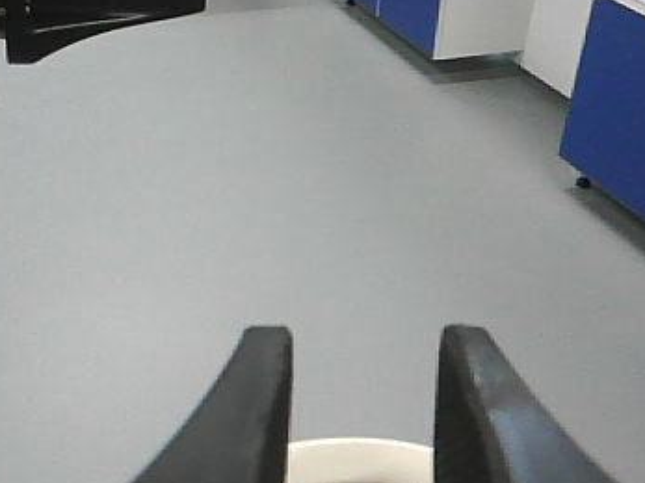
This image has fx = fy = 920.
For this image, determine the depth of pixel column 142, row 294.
Somewhere near 1809 millimeters.
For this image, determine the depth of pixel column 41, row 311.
Somewhere near 1754 millimeters.
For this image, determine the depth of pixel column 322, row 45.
Somewhere near 2996 millimeters.
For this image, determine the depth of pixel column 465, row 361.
Somewhere near 114 millimeters.
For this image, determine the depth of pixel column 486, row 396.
Somewhere near 104 millimeters.
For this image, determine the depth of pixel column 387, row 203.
Somewhere near 2168 millimeters.
